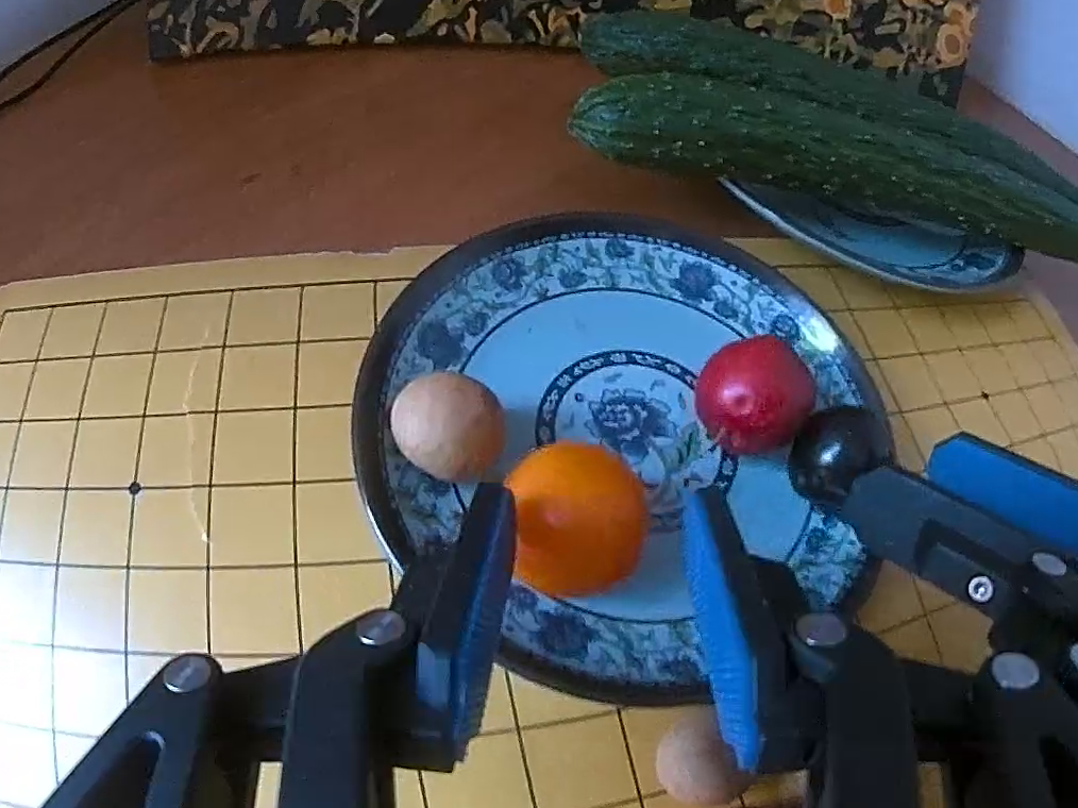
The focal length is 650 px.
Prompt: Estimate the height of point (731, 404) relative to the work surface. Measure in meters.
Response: 0.032m

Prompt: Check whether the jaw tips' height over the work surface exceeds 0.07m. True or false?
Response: False

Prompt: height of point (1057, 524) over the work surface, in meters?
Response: 0.056m

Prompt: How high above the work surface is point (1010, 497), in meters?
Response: 0.049m

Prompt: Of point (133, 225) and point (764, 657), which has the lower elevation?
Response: Point (133, 225)

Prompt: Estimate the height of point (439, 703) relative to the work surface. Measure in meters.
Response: 0.074m

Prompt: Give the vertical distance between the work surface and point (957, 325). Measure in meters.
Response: 0.000m

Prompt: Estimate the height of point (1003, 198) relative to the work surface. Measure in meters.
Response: 0.052m

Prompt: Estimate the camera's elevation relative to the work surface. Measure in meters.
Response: 0.159m

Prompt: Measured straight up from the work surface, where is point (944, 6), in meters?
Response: 0.067m

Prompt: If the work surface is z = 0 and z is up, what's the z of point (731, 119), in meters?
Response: 0.052m

